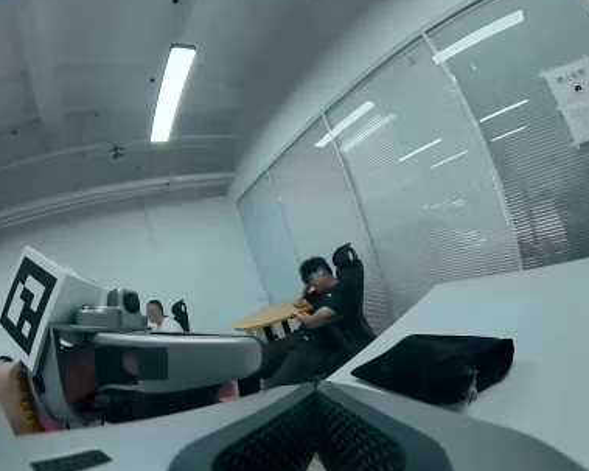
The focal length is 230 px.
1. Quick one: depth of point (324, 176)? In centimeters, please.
217.7 cm, roughly.
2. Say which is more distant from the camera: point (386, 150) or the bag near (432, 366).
My answer is point (386, 150).
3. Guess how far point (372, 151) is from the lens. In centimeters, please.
I'd estimate 175.0 cm.
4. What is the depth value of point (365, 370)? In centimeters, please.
I'd say 49.5 cm.
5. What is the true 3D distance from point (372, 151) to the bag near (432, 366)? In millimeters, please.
My estimate is 1700 mm.
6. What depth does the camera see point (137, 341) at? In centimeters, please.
Around 10.6 cm.
